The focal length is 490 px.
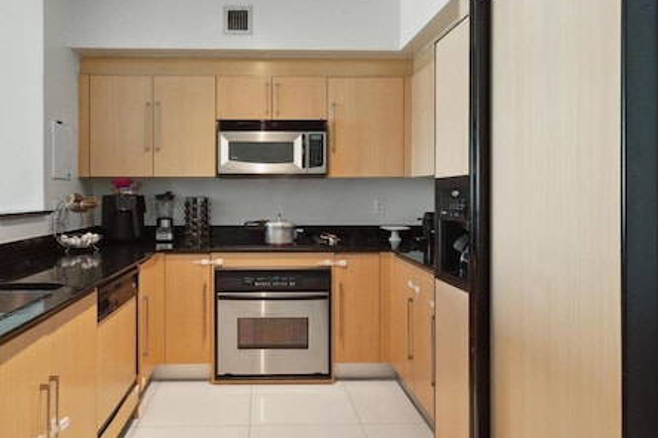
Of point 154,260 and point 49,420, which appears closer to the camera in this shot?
point 49,420

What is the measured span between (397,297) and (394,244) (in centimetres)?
38

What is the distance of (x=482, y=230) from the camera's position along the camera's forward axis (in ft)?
4.87

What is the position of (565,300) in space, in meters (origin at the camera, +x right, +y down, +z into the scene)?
(0.51, 0.18, 1.15)

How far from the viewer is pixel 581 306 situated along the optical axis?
1101mm

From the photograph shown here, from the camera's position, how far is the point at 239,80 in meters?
3.34

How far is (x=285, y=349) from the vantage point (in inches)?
126

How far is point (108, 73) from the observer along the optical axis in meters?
3.23

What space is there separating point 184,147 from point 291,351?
154 cm

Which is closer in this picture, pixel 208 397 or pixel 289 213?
pixel 208 397

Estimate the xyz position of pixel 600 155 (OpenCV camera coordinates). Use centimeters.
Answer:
(52, -12, 102)

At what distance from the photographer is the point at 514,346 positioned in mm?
1375

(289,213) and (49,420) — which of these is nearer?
(49,420)

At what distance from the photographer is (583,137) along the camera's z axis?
107 cm

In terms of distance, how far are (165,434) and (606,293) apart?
222 centimetres

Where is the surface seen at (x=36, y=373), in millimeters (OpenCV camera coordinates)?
(-871, 459, 1397)

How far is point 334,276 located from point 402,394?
0.82 metres

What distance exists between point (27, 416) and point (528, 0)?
5.71ft

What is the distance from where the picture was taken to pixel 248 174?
3348mm

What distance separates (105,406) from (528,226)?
1834 millimetres

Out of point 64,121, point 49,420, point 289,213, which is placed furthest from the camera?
point 289,213

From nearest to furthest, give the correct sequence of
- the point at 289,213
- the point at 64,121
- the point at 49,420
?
the point at 49,420
the point at 64,121
the point at 289,213

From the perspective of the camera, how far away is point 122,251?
288 centimetres
